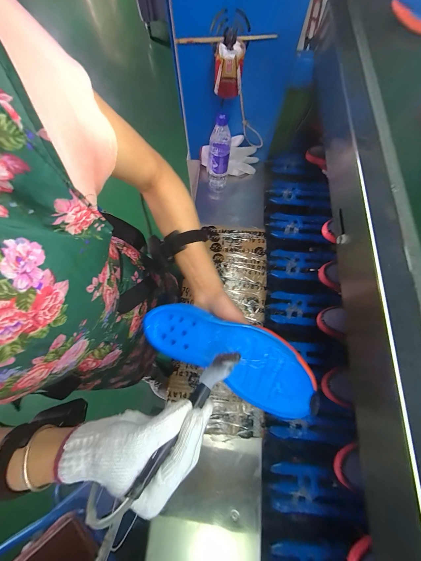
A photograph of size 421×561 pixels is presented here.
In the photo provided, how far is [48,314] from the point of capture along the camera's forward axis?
0.175 meters

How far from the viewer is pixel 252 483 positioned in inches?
20.94

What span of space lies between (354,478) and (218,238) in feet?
2.046

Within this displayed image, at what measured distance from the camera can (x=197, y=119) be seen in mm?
662

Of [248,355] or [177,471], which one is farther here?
[248,355]

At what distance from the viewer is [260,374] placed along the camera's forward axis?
12.21 inches

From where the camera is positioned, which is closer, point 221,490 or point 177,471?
point 177,471

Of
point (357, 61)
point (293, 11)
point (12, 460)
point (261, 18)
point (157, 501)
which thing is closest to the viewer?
point (157, 501)

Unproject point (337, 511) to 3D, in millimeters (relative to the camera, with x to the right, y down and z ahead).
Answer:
(293, 532, 545)

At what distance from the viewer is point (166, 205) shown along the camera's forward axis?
35.3 cm

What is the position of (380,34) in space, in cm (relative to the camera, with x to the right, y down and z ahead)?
(38.6, -56.2, 48.0)

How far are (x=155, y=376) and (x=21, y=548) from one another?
0.632 meters

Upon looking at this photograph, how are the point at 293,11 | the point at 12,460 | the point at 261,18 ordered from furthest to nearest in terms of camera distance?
the point at 261,18
the point at 293,11
the point at 12,460

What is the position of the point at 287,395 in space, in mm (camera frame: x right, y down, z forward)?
(99, 146, 293)

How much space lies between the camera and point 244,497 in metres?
0.523

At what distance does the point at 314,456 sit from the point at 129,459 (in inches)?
29.10

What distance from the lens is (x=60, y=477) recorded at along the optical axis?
22.8cm

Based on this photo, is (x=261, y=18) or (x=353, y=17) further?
(x=261, y=18)

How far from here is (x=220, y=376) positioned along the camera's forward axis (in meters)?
0.267

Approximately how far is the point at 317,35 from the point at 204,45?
10.13 inches

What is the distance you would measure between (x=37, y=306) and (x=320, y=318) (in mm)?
556

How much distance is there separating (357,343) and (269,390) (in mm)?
389

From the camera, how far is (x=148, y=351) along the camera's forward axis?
0.656 metres
